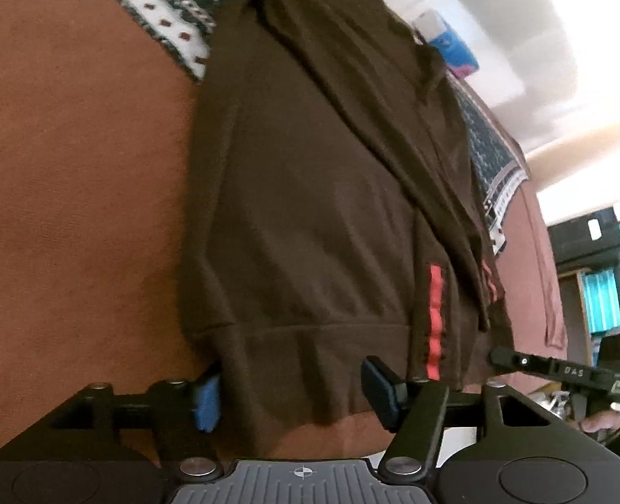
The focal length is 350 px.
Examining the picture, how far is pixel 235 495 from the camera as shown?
0.049m

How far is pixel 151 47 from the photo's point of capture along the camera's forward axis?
170mm

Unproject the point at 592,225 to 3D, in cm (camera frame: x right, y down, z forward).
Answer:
(143.8, -17.4, 135.6)

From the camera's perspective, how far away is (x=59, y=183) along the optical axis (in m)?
0.122

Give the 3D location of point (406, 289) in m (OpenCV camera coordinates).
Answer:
(0.070, 0.026, 0.247)

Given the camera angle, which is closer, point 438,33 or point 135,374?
point 135,374

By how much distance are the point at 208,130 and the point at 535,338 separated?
1.849 feet

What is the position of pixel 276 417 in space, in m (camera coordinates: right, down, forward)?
(-0.016, 0.080, 0.156)

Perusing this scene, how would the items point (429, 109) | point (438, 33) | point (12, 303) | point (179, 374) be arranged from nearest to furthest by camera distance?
point (12, 303) < point (179, 374) < point (429, 109) < point (438, 33)

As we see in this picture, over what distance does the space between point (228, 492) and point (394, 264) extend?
20.9 centimetres

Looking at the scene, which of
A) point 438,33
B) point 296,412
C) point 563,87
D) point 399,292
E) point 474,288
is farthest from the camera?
point 563,87

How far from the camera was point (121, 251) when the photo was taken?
0.134 m

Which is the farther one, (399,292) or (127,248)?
(399,292)

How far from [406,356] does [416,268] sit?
67 millimetres

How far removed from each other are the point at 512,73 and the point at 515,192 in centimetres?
33.8

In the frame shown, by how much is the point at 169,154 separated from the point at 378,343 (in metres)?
0.166

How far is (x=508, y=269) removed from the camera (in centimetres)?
44.8

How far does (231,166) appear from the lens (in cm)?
18.2

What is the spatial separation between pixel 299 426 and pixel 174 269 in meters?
0.099

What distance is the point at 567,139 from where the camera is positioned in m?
0.832

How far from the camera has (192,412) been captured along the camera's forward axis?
2.99 inches

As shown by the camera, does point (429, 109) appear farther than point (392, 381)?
Yes

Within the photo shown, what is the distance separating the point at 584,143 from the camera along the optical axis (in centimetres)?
78.0
